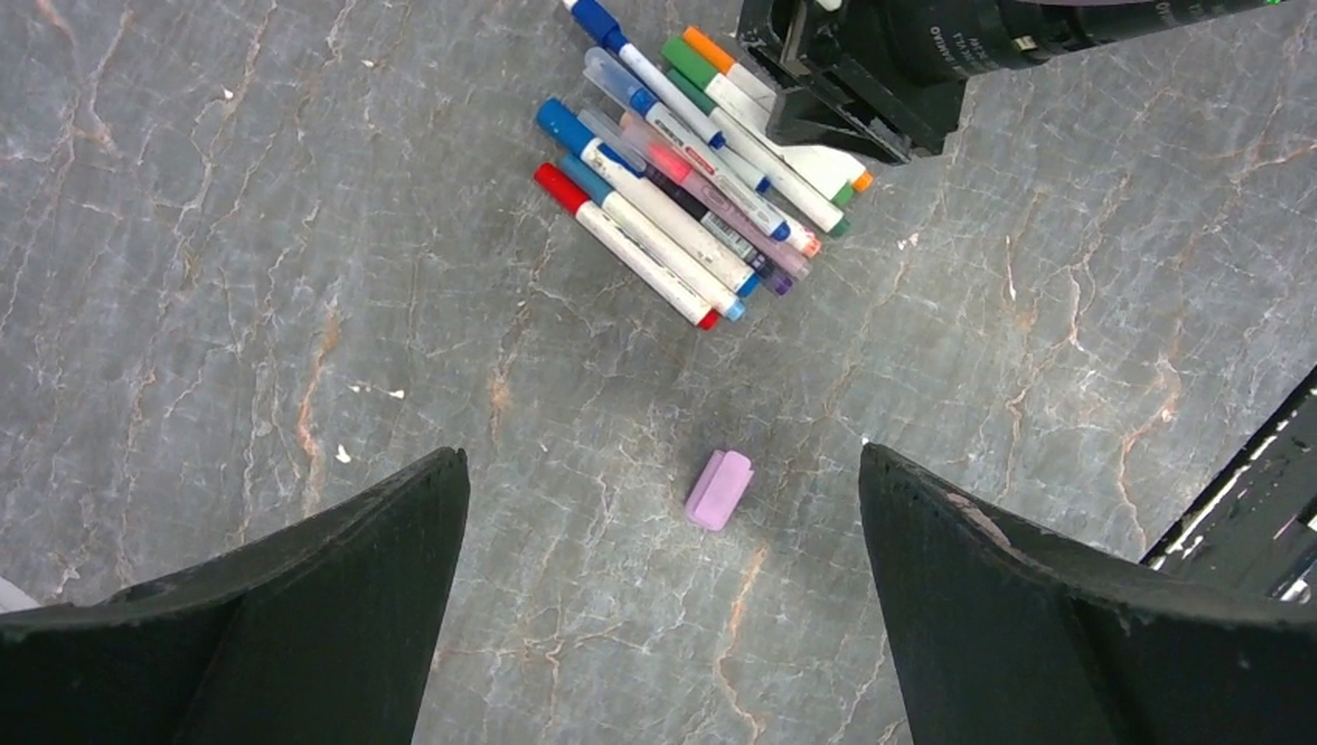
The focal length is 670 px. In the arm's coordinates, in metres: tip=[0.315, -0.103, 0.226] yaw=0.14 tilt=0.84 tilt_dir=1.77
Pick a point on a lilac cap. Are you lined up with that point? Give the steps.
Lilac cap: pixel (724, 480)
Spot straight below the gripper: (692, 389)
Offset right in the picture ≈ 0.017 m
Offset up in the picture ≈ -0.047 m
Picture right, in the arm's axes = (cos(yaw), sin(yaw)) = (cos(0.14), sin(0.14)) = (0.990, 0.140)
Picture up, in the arm's axes = (-sin(yaw), cos(yaw)) = (-0.140, 0.990)
Move = offset right · picture right + offset up · picture up = 0.017 · (0.990, 0.140) + (-0.047) · (-0.140, 0.990) = (0.023, -0.044) m
New position = tip + move = (0.315, -0.103) + (0.023, -0.044) = (0.338, -0.147) m
Length of the move = √(0.023² + (-0.044)²) = 0.050 m
Lined up (within 0.02 m)? 0.050 ≥ 0.02, so no
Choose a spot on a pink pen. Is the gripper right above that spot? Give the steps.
Pink pen: pixel (642, 138)
Spot straight below the gripper: (692, 389)
Offset right in the picture ≈ -0.023 m
Offset up in the picture ≈ 0.128 m
Picture right, in the arm's axes = (cos(yaw), sin(yaw)) = (cos(0.14), sin(0.14)) = (0.990, 0.140)
Picture up, in the arm's axes = (-sin(yaw), cos(yaw)) = (-0.140, 0.990)
Move = offset right · picture right + offset up · picture up = -0.023 · (0.990, 0.140) + 0.128 · (-0.140, 0.990) = (-0.041, 0.123) m
New position = tip + move = (0.315, -0.103) + (-0.041, 0.123) = (0.274, 0.020) m
Length of the move = √((-0.041)² + 0.123²) = 0.130 m
Lined up (within 0.02 m)? 0.130 ≥ 0.02, so no
